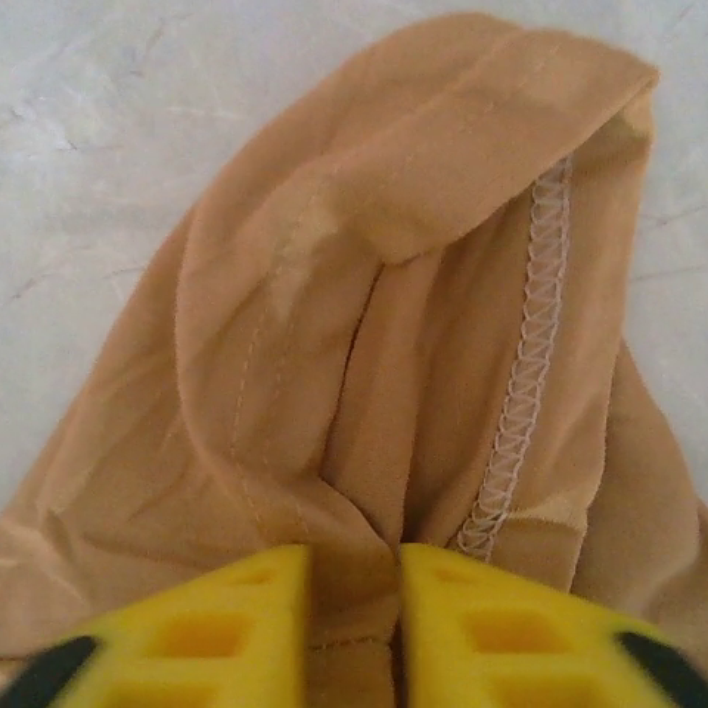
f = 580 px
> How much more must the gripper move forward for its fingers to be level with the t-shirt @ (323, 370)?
11 mm in the pointing direction.
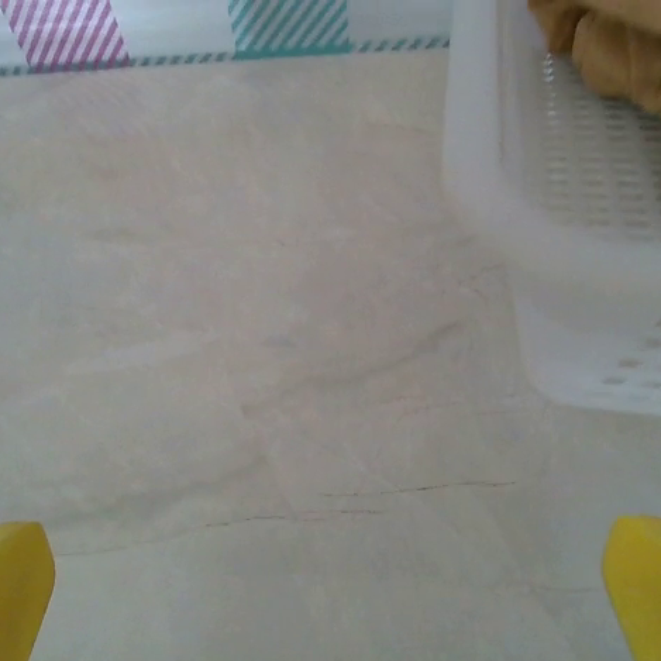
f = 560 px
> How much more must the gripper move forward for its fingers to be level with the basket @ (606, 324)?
68 mm in the pointing direction.
